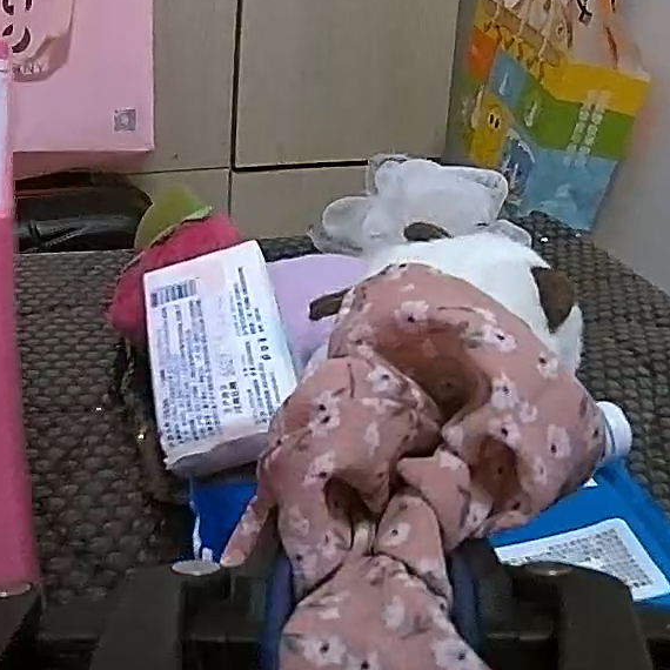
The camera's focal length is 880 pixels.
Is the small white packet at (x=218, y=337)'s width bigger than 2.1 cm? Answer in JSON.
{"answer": true}
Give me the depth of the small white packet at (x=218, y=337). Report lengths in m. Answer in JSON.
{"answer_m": 0.265}
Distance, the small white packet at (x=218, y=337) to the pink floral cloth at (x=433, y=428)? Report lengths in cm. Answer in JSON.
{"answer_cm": 14.0}
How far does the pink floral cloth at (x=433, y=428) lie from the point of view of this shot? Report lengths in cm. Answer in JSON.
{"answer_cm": 13.7}
